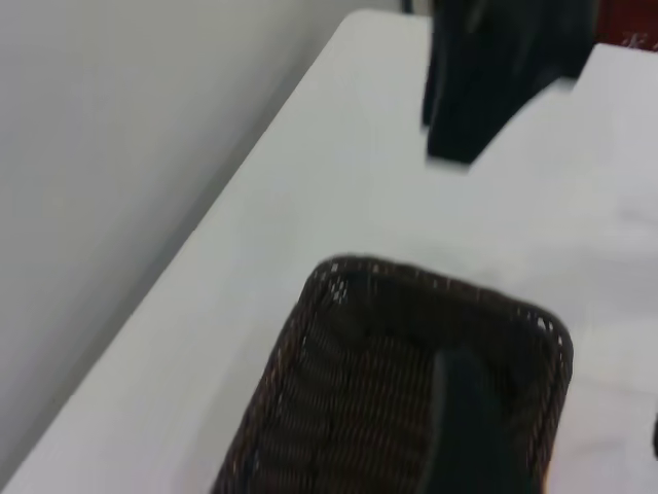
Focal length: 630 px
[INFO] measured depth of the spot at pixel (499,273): 24 in.
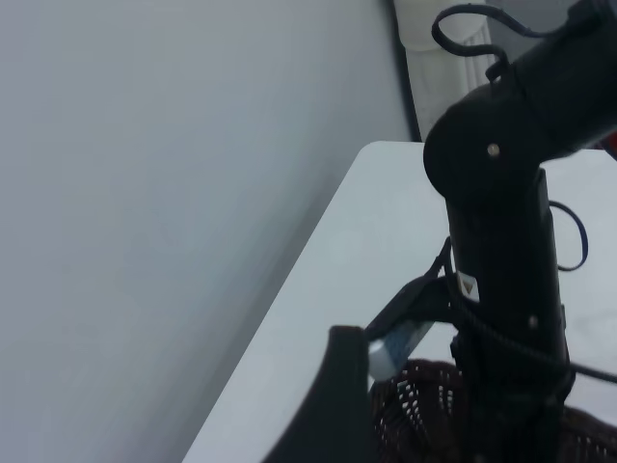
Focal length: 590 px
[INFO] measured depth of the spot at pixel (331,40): 43 in.
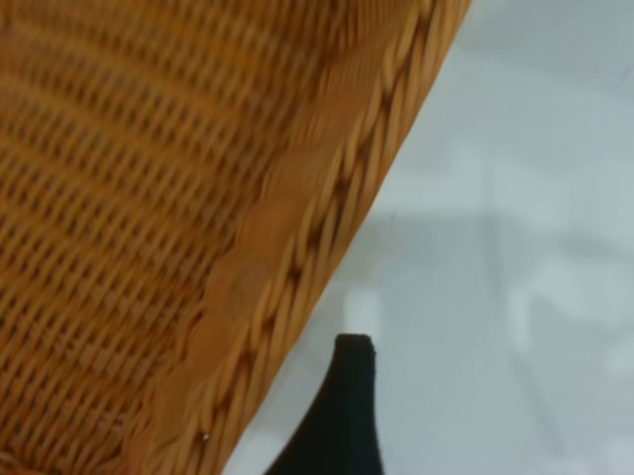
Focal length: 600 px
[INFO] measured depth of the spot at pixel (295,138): 9 in.
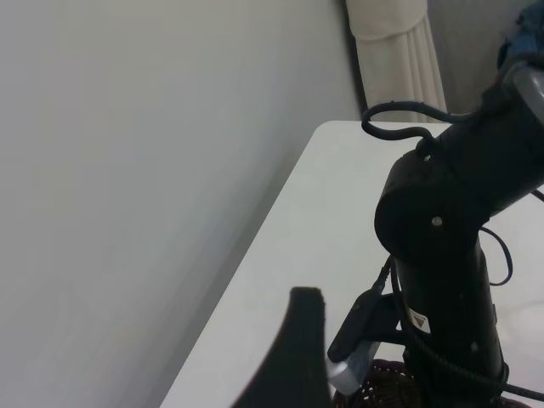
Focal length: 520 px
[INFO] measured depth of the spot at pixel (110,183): 29 in.
